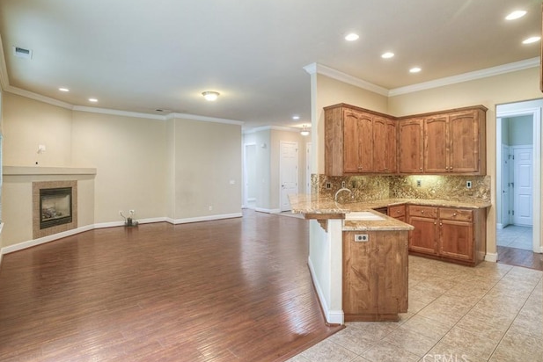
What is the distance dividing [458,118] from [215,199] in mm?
6223

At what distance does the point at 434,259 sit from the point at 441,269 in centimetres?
46

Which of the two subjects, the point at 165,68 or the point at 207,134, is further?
the point at 207,134

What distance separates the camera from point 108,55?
381 centimetres

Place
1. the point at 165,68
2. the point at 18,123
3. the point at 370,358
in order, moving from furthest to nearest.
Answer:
the point at 18,123
the point at 165,68
the point at 370,358

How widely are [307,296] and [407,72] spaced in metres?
3.72

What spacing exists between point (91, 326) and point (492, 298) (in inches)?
164

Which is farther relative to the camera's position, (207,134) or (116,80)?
(207,134)

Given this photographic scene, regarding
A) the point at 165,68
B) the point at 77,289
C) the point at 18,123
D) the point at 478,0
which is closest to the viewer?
the point at 478,0

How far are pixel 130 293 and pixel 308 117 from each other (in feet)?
21.4

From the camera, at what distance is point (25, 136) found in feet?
18.1

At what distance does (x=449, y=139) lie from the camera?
15.2ft

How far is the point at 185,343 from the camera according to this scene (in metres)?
2.39

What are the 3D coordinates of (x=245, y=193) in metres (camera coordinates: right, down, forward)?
(-1.04, 0.51, 11.57)

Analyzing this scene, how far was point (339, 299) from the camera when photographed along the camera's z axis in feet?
8.92

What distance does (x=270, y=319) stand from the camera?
9.13ft

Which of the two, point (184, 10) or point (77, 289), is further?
point (77, 289)

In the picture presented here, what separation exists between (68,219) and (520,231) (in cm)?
1027

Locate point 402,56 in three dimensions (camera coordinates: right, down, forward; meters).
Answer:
(1.78, -1.69, 3.90)

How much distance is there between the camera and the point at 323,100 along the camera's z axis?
429cm

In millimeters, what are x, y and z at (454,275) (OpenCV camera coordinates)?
(2463, 1273, 3900)

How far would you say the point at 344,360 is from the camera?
7.10ft

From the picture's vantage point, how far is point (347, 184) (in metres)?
4.78
